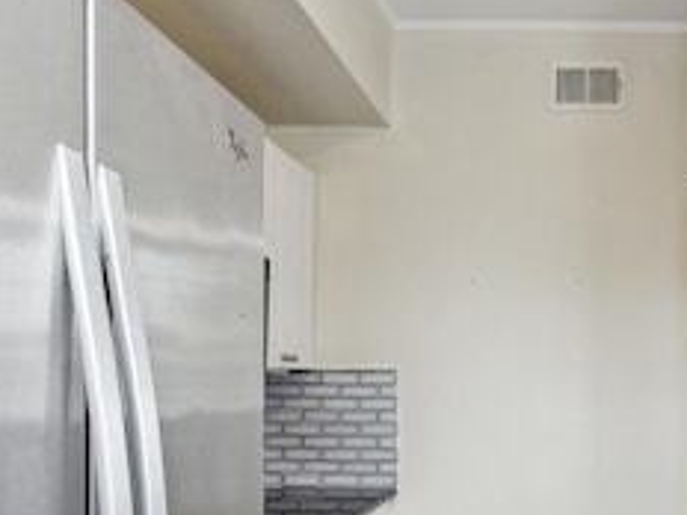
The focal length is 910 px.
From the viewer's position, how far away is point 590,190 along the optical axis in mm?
3515

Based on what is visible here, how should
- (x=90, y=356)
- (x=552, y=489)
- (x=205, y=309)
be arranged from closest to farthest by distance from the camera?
(x=90, y=356) < (x=205, y=309) < (x=552, y=489)

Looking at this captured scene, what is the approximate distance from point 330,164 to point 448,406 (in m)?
1.06

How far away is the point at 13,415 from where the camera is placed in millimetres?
789

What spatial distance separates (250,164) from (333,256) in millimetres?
2330

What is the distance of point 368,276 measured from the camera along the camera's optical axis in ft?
12.1

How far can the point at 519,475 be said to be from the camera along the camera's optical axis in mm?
3447

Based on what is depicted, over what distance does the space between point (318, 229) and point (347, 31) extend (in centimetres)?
90

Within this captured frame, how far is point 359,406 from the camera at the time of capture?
3606 millimetres

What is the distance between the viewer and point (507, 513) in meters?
3.44

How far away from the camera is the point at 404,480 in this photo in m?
3.55

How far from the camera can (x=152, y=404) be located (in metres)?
0.92

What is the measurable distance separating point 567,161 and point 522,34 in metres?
0.53

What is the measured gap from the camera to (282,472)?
143 inches

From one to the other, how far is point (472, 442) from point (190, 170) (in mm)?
2573

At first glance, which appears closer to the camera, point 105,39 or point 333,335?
point 105,39

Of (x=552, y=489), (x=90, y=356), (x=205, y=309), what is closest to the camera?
(x=90, y=356)

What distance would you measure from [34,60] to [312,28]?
1922 mm

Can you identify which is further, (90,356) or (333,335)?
(333,335)

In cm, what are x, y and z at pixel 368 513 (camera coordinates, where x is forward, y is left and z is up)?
(304, -9, -86)

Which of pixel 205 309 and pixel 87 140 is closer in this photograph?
pixel 87 140

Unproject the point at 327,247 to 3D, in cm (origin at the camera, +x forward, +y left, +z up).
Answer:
(372, 4, 3)

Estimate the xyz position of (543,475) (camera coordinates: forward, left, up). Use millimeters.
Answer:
(3425, -771, -847)
